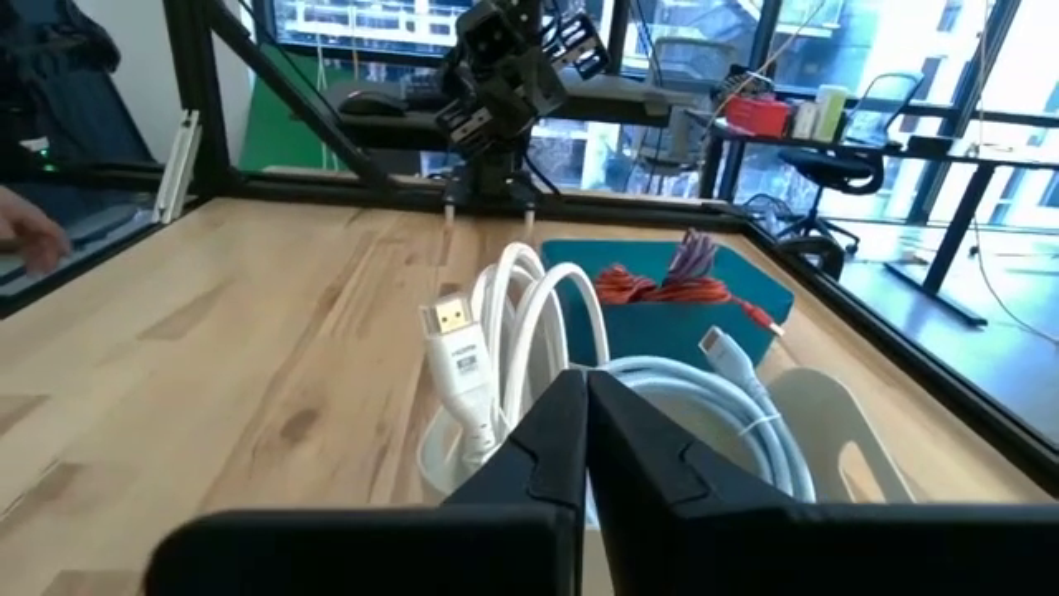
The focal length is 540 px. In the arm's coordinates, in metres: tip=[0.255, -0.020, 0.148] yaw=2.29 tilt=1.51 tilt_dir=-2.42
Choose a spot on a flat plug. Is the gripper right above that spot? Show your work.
Flat plug: pixel (455, 338)
Where the gripper would land: below the image
Error right in the image ≈ -0.036 m
Error up in the image ≈ 0.062 m
Image right, in the arm's axes = (cos(yaw), sin(yaw)) = (cos(2.29), sin(2.29)) = (-0.659, 0.752)
Image up, in the arm's axes = (-sin(yaw), cos(yaw)) = (-0.752, -0.659)
Move = error right · image right + error up · image up = -0.036 · (-0.659, 0.752) + 0.062 · (-0.752, -0.659) = (-0.023, -0.068) m
New position = tip + move = (0.255, -0.020) + (-0.023, -0.068) = (0.232, -0.088) m
Distance to move = √((-0.023)² + (-0.068)²) = 0.072 m
Lined up (within 0.02 m)? 0.072 ≥ 0.02, so no
